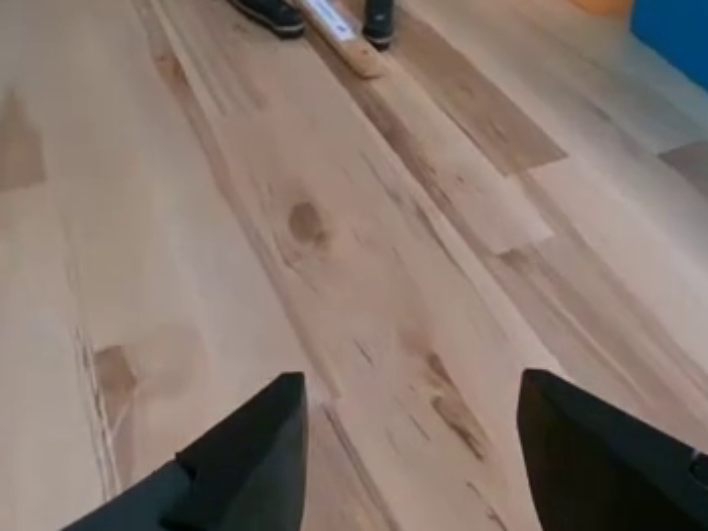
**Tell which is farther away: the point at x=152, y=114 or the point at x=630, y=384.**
The point at x=152, y=114.

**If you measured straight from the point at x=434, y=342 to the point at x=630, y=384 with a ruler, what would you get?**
Approximately 0.082 m.

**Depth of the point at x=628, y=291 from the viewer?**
Approximately 0.299 m.

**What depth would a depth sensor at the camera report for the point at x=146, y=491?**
Approximately 0.066 m.

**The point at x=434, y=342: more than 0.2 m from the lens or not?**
Yes.

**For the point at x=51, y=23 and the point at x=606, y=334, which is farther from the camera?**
The point at x=51, y=23.

